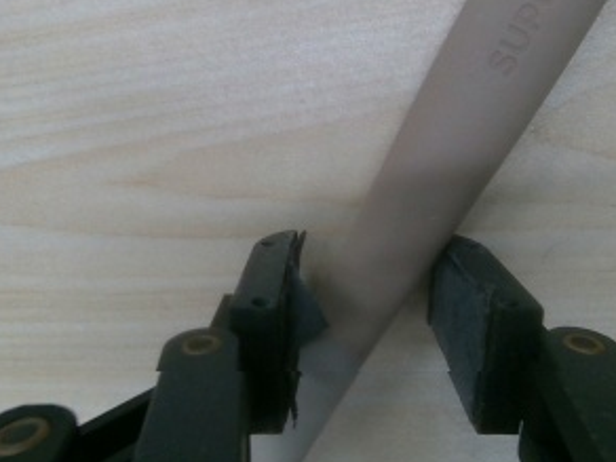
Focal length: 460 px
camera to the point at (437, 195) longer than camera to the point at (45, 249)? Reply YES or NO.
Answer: NO
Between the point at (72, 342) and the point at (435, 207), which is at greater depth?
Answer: the point at (72, 342)
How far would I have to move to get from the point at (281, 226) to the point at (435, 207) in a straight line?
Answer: 0.052 m
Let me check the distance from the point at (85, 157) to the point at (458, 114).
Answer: 0.102 m
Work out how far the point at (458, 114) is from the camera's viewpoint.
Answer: 0.086 m
